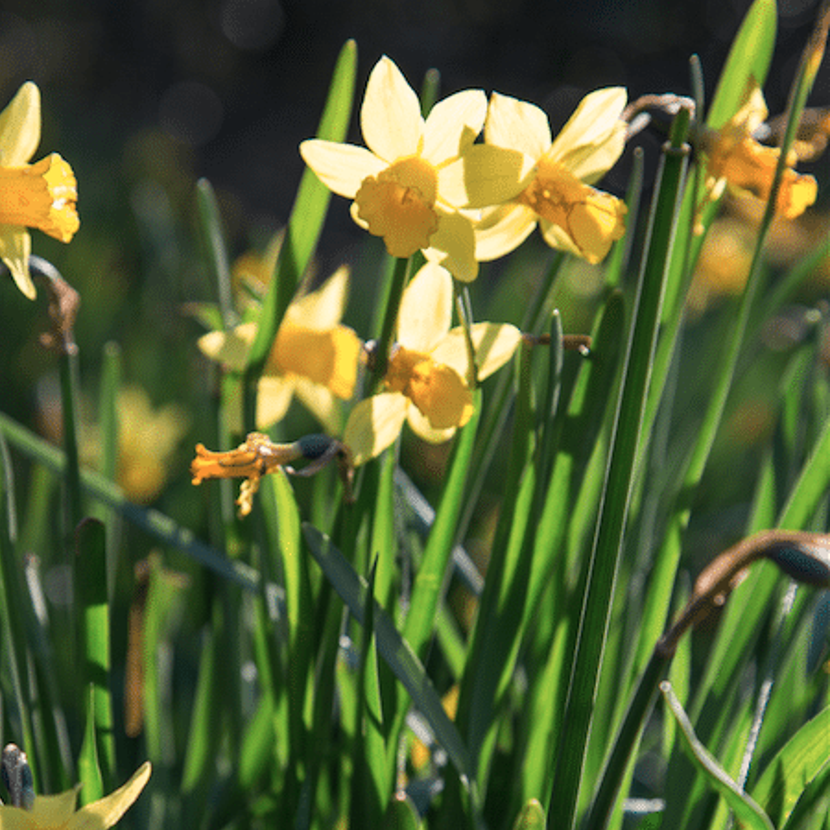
Operator: How do the flower center at (574, 209) and the yellow bloom cluster at (474, 176) compare in size? Which is bigger?
Robot: Measured along its longest side, the larger of the flower center at (574, 209) and the yellow bloom cluster at (474, 176) is the yellow bloom cluster.
Operator: Quick one: depth of the yellow bloom cluster at (474, 176)? A rough figure will do.
Robot: From the look of it, the yellow bloom cluster at (474, 176) is 40 centimetres from the camera.
Operator: Measure longest side of the yellow petal at (390, 113). A rough figure will do.
Robot: In the real world, the longest dimension of the yellow petal at (390, 113) is about 3 centimetres.
